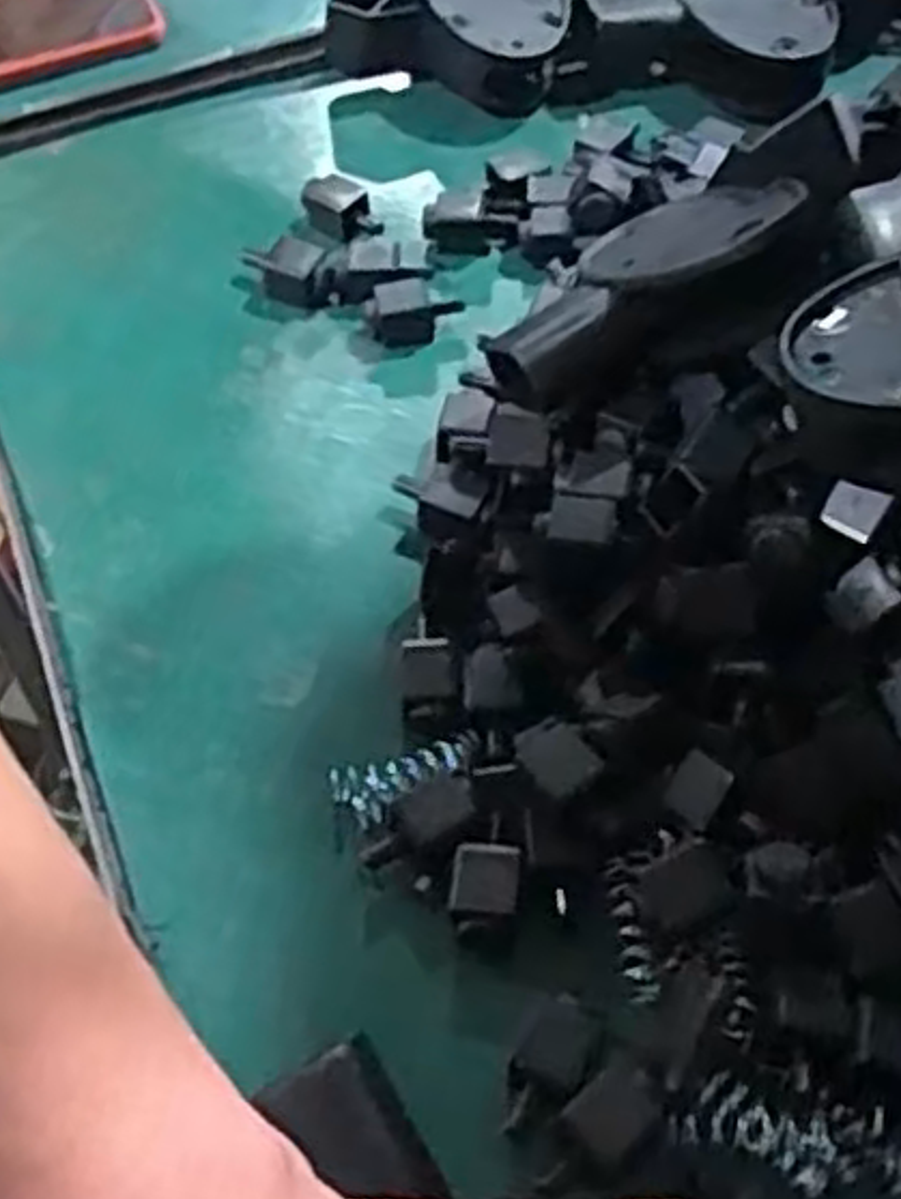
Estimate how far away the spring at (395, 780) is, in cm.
38.8
